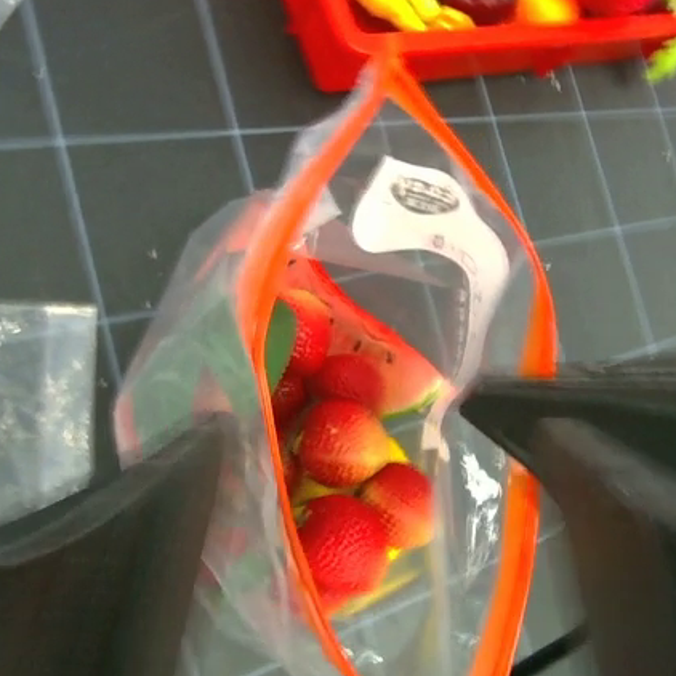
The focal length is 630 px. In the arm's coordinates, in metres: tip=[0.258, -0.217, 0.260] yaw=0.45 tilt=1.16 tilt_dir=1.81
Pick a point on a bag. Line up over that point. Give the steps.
Bag: at (386, 287)
Where the gripper would land: (203, 471)
Offset right in the image ≈ 0.112 m
Offset up in the image ≈ 0.126 m
Image right, in the arm's axes = (cos(yaw), sin(yaw)) = (cos(0.45), sin(0.45)) = (0.900, 0.435)
Image up, in the arm's axes = (-sin(yaw), cos(yaw)) = (-0.435, 0.900)
Move = offset right · image right + offset up · image up = 0.112 · (0.900, 0.435) + 0.126 · (-0.435, 0.900) = (0.046, 0.162) m
New position = tip + move = (0.258, -0.217) + (0.046, 0.162) = (0.304, -0.055) m
Distance to move = √(0.046² + 0.162²) = 0.168 m
Lined up already (within 0.02 m)? 0.168 ≥ 0.02, so no
